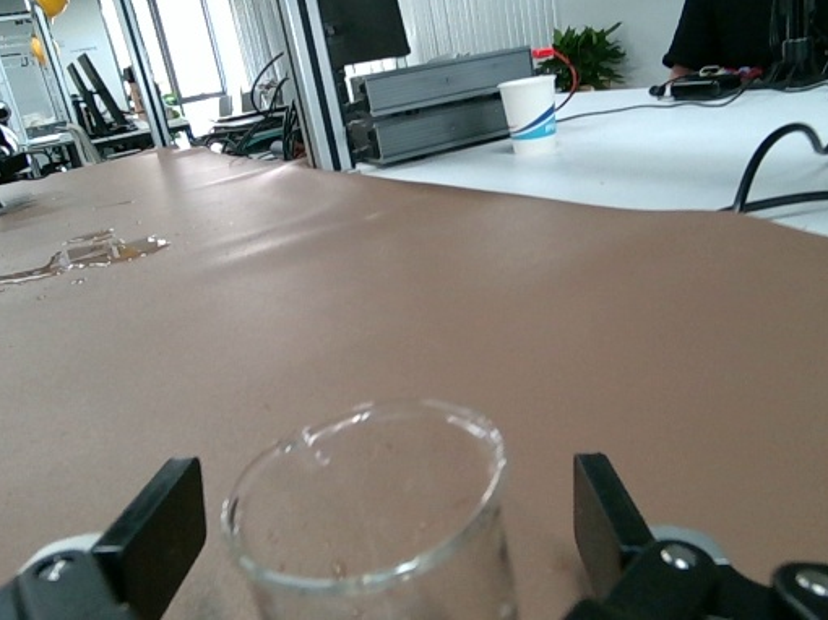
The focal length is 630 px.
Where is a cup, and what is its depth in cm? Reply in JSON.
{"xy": [528, 99], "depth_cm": 72.6}
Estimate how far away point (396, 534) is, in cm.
16.7
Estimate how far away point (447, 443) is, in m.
0.199
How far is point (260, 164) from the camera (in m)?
1.021
